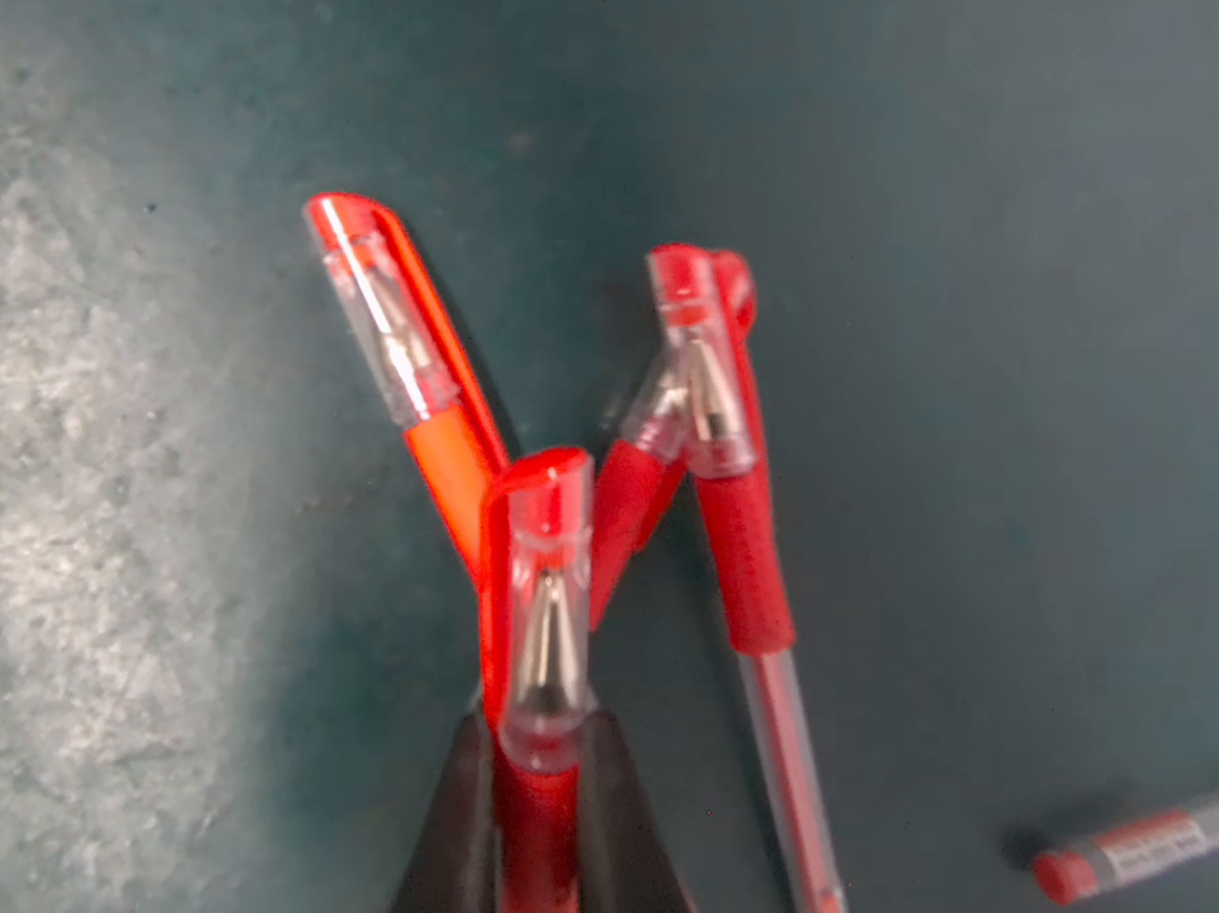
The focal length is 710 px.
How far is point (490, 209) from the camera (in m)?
0.126
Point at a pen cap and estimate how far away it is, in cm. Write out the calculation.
Pixel: (413, 375)
Opposite edges: (330, 194), (432, 417)
Size in the image = sqrt((432 - 330)**2 + (417 - 194)**2) = 245 px
Physical size ~ 3.8 cm
Distance = focal length * physical size / size in the image = 710 * 3.8 / 245 = 11.0 cm
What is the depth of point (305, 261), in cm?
11.7
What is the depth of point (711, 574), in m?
0.135
